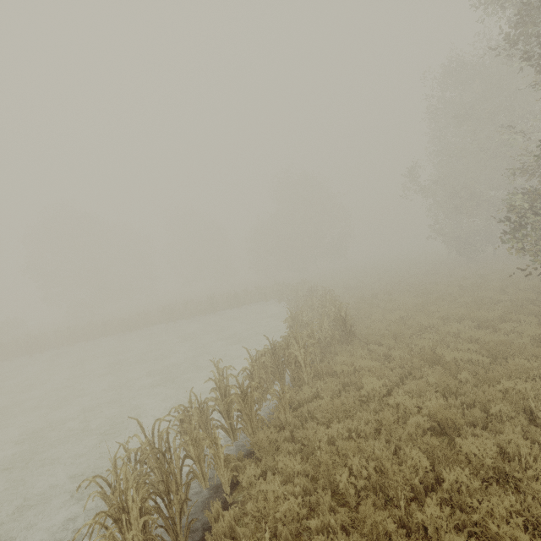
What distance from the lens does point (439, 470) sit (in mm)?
4859

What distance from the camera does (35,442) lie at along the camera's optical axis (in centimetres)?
993

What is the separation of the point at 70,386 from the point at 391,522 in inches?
687

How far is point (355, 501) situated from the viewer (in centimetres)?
488

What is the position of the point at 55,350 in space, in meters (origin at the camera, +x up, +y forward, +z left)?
(-7.31, 24.77, 19.70)

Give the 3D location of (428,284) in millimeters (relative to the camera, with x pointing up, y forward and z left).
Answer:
(-1084, 21016, -12248)

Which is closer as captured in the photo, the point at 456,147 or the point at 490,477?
the point at 490,477

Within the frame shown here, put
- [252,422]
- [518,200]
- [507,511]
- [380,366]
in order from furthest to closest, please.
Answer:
[518,200] > [380,366] > [252,422] > [507,511]

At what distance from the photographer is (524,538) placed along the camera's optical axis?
11.0ft

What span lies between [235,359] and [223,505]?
365 inches

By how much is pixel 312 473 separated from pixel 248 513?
132 cm

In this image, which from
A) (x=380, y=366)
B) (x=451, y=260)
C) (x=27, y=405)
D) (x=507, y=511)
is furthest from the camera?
(x=451, y=260)

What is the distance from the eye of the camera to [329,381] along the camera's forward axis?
28.5ft

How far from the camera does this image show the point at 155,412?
1046 centimetres

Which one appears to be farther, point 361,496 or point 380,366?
point 380,366

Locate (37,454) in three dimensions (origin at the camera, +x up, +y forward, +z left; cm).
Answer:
(-620, 912, 786)

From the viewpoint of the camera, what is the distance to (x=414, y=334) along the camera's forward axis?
1147 centimetres

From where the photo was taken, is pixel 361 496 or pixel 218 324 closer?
pixel 361 496

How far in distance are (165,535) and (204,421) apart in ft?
7.69

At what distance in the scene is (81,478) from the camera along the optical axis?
293 inches
